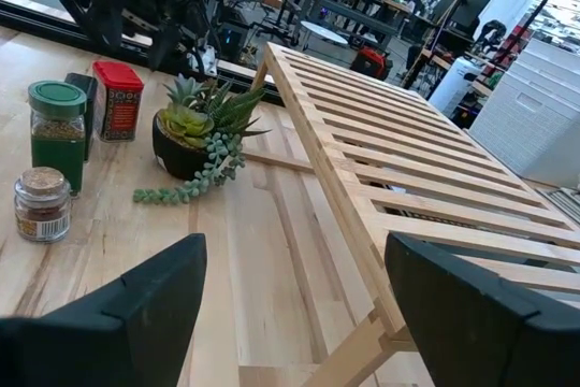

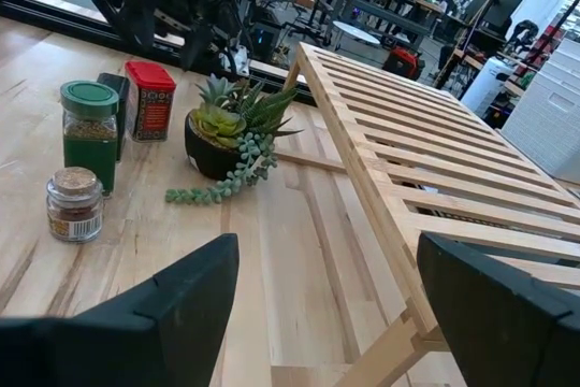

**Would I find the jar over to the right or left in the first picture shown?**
left

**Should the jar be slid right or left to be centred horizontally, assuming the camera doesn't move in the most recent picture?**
right

